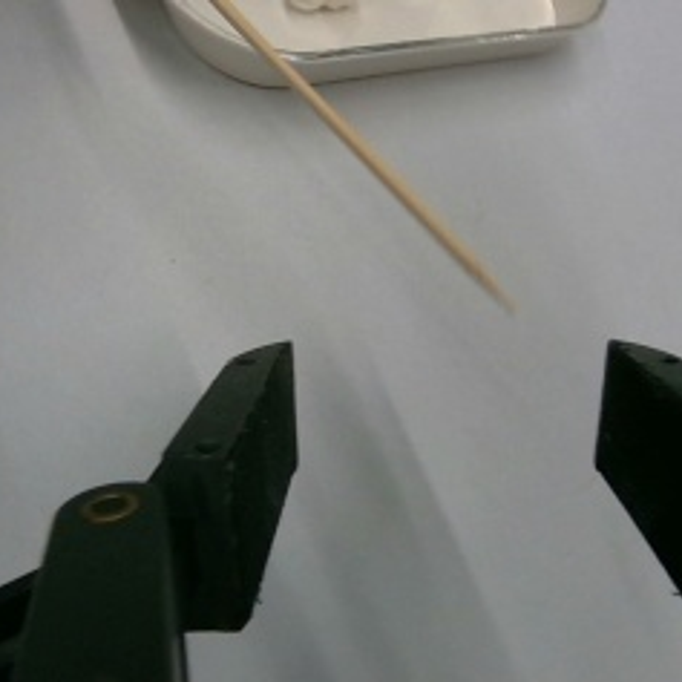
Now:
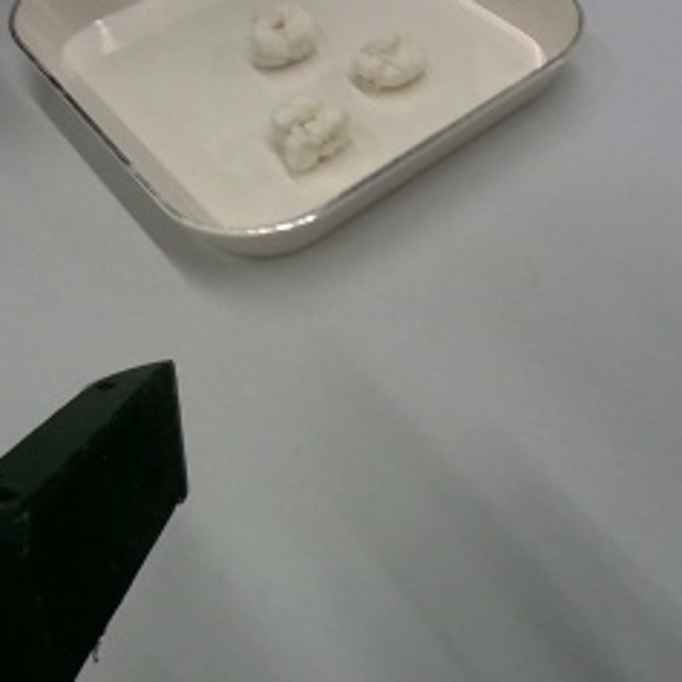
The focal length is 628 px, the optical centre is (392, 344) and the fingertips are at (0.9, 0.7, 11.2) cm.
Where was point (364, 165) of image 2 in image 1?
[361, 34]
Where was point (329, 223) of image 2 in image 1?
[312, 74]
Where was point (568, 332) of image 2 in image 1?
[489, 276]
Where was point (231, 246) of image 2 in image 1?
[204, 48]
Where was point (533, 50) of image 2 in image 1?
[547, 7]
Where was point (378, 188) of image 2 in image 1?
[372, 64]
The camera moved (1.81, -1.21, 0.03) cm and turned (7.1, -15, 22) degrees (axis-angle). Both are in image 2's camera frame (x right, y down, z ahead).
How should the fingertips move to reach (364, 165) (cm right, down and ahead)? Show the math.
In image 1: (361, 34)
Lens distortion: small
Corrected for the turn = (361, 34) rotated by (-7.1, 15, -22) degrees = (426, 126)
Disparity in x = 426 − 364 = 62 px
Pixels from centre = 426 − 392 = 34 px
Depth = (focal length × move right − pixels from centre × move ahead) / disparity = (628 × 1.81 − 34 × 0.03) / 62 = (1136.68 − 1.02) / 62 = 1135.66 / 62 = 18.3 cm
Right of the camera = (x − centre x) × depth / focal length = (364 − 392) × 18.3 / 628 = -0.8 cm
Down from the camera = (y − centre y) × depth / focal length = (165 − 344) × 18.3 / 628 = -5.2 cm
From the fingertips = (right, down, depth) − fingertips = (-0.8, -5.2, 18.3) − (0.9, 0.7, 11.2) = (-1.7, -5.9, 7.1) cm
Between the fingers? no
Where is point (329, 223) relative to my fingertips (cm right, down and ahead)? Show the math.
In image 1: (312, 74)
Lens distortion: small
Corrected for the turn = (312, 74) rotated by (-7.1, 15, -22) degrees = (398, 180)
Disparity in x = 398 − 329 = 69 px
Pixels from centre = 398 − 392 = 6 px
Depth = (focal length × move right − pixels from centre × move ahead) / disparity = (628 × 1.81 − 6 × 0.03) / 69 = (1136.68 − 0.18) / 69 = 1136.5 / 69 = 16.5 cm
Right of the camera = (x − centre x) × depth / focal length = (329 − 392) × 16.5 / 628 = -1.7 cm
Down from the camera = (y − centre y) × depth / focal length = (223 − 344) × 16.5 / 628 = -3.2 cm
From the fingertips = (right, down, depth) − fingertips = (-1.7, -3.2, 16.5) − (0.9, 0.7, 11.2) = (-2.6, -3.9, 5.3) cm
Between the fingers? no
